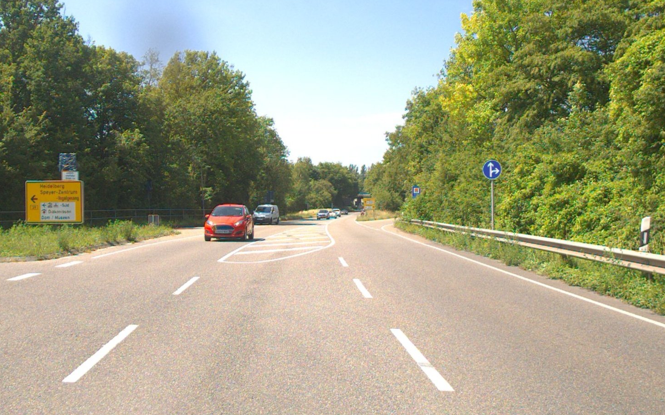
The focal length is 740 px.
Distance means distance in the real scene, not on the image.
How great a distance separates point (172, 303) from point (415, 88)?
158 ft

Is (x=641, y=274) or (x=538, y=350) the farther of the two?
(x=641, y=274)

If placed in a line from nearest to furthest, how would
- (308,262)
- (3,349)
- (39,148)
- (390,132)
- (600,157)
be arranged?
(3,349) < (308,262) < (600,157) < (39,148) < (390,132)

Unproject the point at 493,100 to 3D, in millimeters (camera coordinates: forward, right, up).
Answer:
(35464, 7683, 4859)

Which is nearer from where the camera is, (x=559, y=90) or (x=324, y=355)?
(x=324, y=355)

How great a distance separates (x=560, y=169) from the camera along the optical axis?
22.8 m

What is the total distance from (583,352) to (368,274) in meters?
8.15

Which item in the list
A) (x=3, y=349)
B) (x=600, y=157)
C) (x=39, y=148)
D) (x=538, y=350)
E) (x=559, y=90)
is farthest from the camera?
(x=39, y=148)

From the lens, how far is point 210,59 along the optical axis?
2763 inches

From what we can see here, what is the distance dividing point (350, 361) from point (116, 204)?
158ft

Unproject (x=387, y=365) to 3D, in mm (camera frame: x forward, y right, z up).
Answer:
(6910, 514, -1408)

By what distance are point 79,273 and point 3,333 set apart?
729 centimetres

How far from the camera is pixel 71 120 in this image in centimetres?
4691

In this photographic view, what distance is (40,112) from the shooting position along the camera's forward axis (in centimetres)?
4534

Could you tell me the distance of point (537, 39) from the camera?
101 ft

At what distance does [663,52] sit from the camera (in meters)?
17.4

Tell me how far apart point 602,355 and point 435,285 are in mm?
6332

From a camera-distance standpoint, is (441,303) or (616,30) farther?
(616,30)

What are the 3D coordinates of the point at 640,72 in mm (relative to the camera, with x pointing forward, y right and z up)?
(17818, 7299, 3049)

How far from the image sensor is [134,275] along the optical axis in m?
14.9

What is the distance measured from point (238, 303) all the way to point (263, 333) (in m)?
2.56

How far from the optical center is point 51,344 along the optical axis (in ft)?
25.1

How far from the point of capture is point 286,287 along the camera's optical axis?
13.4 meters
